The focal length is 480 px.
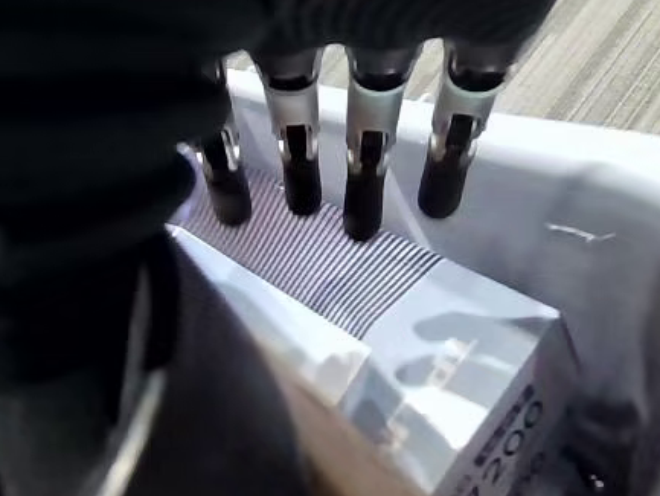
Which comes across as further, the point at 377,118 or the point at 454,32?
the point at 377,118

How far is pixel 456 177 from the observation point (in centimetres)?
14.4

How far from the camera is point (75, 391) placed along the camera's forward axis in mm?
60

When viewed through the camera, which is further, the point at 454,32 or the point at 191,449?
the point at 454,32

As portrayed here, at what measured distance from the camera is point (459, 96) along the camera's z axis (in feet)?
0.388

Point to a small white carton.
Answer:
(476, 386)

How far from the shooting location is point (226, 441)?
7.2cm

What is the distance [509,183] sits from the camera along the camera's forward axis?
173mm

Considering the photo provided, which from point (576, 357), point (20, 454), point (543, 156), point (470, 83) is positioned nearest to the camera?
point (20, 454)

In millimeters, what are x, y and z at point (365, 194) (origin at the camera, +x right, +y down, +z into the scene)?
(11, -17, 153)

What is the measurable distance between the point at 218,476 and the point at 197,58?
58 mm

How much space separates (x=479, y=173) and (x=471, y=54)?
0.083m

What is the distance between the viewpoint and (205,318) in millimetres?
68

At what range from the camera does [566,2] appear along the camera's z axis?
84.8cm

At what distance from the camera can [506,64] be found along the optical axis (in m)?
0.108

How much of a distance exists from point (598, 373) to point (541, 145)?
90 mm

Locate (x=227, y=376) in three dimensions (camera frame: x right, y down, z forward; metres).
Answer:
(-0.016, 0.020, 0.073)

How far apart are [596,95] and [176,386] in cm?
82.4
